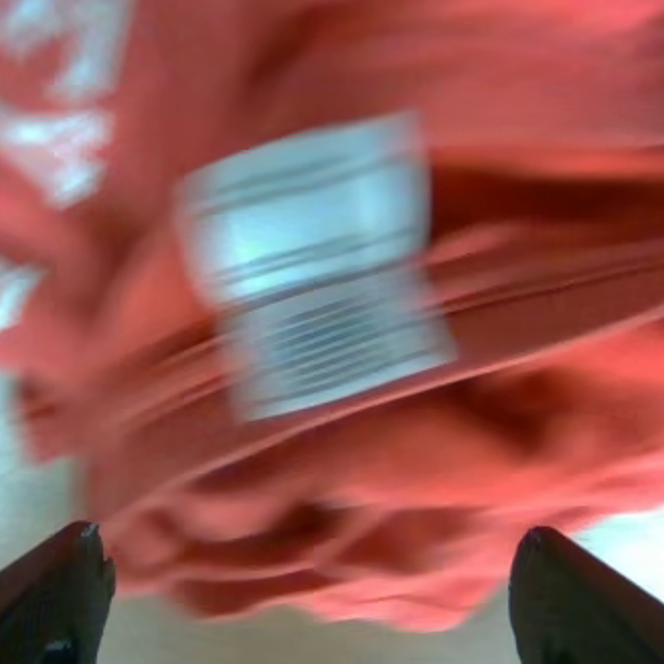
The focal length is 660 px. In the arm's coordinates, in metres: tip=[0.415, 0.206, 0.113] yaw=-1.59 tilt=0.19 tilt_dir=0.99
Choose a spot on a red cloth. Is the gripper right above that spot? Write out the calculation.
Red cloth: pixel (626, 86)
Going straight down, the gripper lands at: (373, 308)
Error right in the picture ≈ 0.059 m
Error up in the picture ≈ 0.066 m
Picture right, in the arm's axes = (cos(yaw), sin(yaw)) = (cos(-1.59), sin(-1.59)) = (-0.019, -1.000)
Picture up, in the arm's axes = (-sin(yaw), cos(yaw)) = (1.000, -0.019)
Move = error right × picture right + error up × picture up = 0.059 × (-0.019, -1.000) + 0.066 × (1.000, -0.019) = (0.065, -0.060) m
Target = tip + move = (0.415, 0.206) + (0.065, -0.060) = (0.480, 0.146) m
Distance to move = √(0.065² + (-0.060)²) = 0.088 m
Lined up (within 0.02 m)? 0.088 ≥ 0.02, so no
